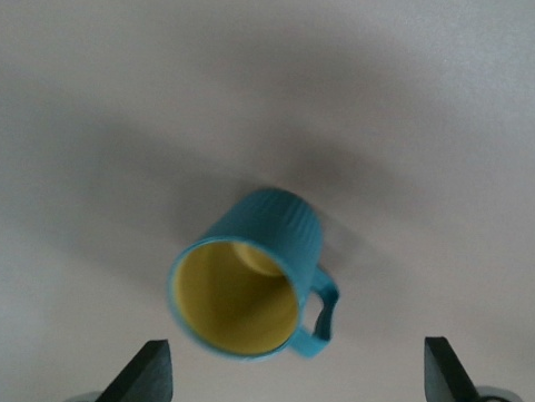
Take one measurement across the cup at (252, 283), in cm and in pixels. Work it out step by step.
True size ≈ 11.2 cm
Opposite edges: (247, 196), (257, 358)
Apparent size = √((257 − 247)² + (358 − 196)²) = 162 px
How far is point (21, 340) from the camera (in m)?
0.411
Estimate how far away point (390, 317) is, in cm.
34.5
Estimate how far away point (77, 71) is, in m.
0.319
